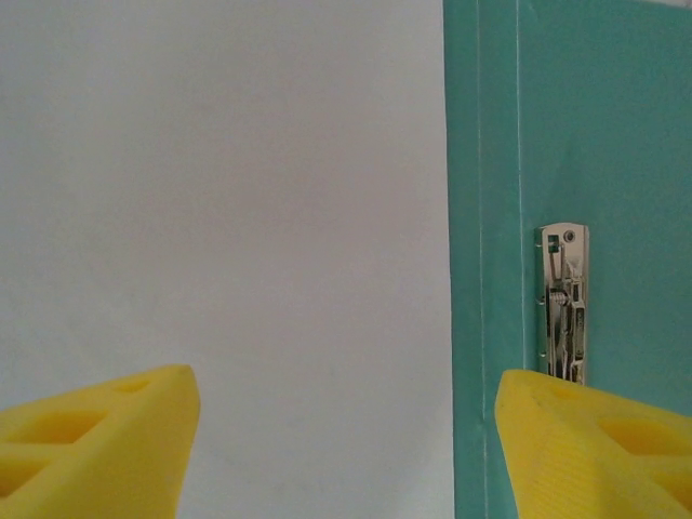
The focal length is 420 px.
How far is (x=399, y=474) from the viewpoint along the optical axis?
0.17 meters

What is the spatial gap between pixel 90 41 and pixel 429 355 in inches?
6.46

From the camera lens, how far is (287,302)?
6.11 inches

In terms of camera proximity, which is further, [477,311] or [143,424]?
[477,311]

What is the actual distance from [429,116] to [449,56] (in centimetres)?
2.6

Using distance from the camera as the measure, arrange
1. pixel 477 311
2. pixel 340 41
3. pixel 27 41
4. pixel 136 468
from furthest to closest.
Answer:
pixel 477 311
pixel 340 41
pixel 27 41
pixel 136 468

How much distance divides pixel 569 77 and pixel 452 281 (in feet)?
0.36

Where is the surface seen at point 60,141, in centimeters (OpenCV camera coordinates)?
(-8.8, -3.6, 13.0)

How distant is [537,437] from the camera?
0.08m

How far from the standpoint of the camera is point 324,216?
0.16 metres

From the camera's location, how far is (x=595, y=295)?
8.01 inches

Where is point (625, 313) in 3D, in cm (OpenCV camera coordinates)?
(14.2, 2.8, 21.1)

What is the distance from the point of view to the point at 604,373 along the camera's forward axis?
8.18 inches

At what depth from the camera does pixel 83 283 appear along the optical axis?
13.4 cm

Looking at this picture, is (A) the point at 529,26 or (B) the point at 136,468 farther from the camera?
(A) the point at 529,26

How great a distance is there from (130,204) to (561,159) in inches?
7.09

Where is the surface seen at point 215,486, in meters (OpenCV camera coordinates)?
(-0.046, 0.082, 0.150)

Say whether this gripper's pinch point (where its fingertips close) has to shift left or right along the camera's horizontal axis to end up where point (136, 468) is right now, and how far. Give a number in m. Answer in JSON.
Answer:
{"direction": "left", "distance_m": 0.035}

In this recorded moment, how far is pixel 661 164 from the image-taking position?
0.703 ft

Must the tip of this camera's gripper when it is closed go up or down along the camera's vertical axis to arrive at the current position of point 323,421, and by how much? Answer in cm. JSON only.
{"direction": "down", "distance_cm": 3.3}

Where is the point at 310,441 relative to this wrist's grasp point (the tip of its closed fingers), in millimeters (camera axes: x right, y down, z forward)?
(-14, 40, 65)

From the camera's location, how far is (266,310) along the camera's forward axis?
0.501ft

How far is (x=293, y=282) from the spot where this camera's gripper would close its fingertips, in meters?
0.07

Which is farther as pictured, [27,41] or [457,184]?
[457,184]

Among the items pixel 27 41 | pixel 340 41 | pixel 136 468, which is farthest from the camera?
pixel 340 41

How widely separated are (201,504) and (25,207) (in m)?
0.12
